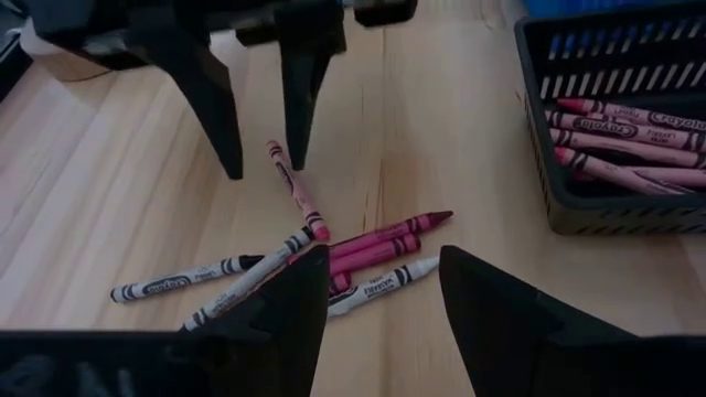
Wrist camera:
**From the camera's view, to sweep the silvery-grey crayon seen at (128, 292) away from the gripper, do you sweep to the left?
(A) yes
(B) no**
(A) yes

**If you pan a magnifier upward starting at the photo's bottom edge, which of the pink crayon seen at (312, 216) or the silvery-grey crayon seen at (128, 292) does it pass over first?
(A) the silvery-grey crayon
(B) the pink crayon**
(A) the silvery-grey crayon

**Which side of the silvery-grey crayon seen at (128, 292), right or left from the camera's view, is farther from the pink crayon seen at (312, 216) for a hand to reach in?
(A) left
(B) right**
(A) left

